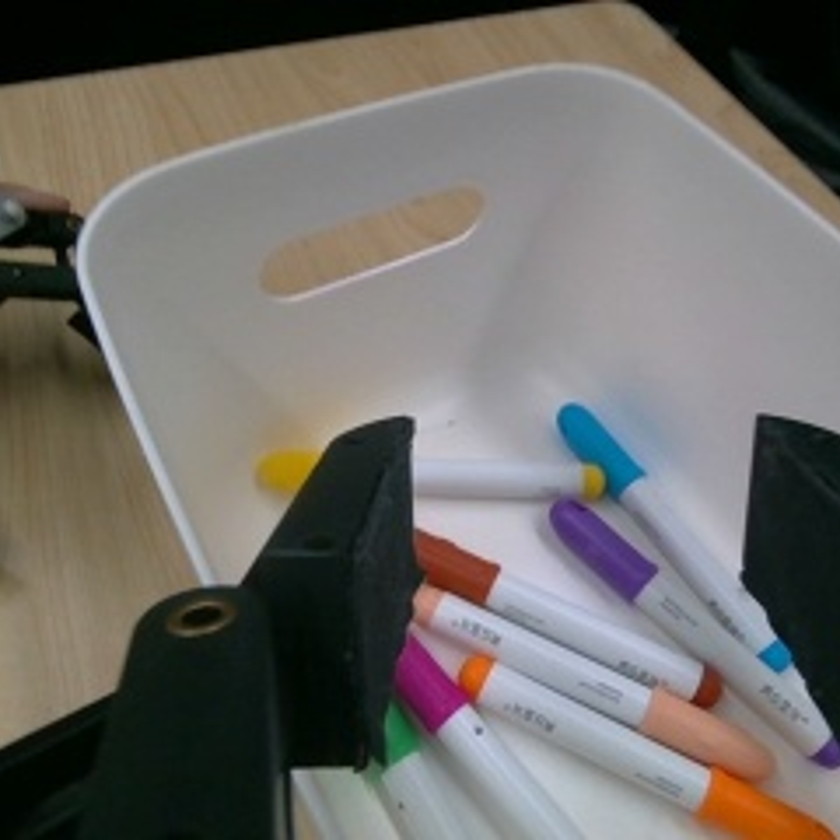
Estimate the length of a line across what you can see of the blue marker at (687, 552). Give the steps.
Physical span ≈ 13.4 cm
Edges: (562, 407), (785, 667)
Span in pixels = √((785 − 562)² + (667 − 407)²) = 343 px
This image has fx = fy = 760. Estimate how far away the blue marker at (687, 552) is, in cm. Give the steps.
Distance from the camera = focal length × physical span ÷ span in pixels = 760 × 13.4 ÷ 343 = 29.7 cm
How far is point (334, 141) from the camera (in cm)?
22.0
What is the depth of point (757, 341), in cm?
25.3
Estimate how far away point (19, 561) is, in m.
0.283
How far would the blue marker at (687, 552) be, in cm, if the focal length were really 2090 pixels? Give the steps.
Distance from the camera = focal length × physical span ÷ span in pixels = 2090 × 13.4 ÷ 343 = 81.7 cm
